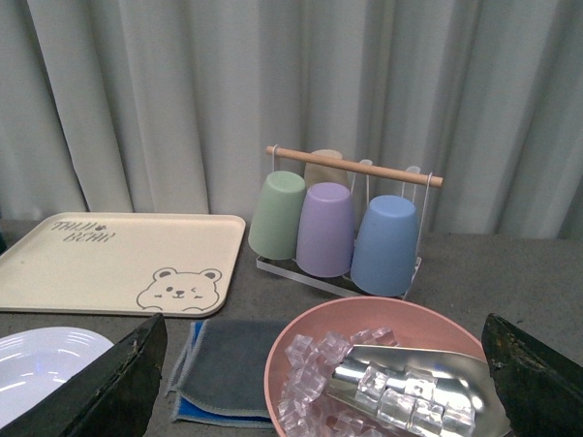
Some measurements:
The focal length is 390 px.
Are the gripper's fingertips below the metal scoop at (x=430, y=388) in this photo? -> No
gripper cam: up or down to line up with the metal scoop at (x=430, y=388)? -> Down
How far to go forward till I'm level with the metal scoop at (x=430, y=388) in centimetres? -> 13 cm
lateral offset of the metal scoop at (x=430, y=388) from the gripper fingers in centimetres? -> Right 11 cm
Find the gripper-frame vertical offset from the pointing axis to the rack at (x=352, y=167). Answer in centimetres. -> Down 11 cm
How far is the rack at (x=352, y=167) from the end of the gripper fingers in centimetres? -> 44 cm
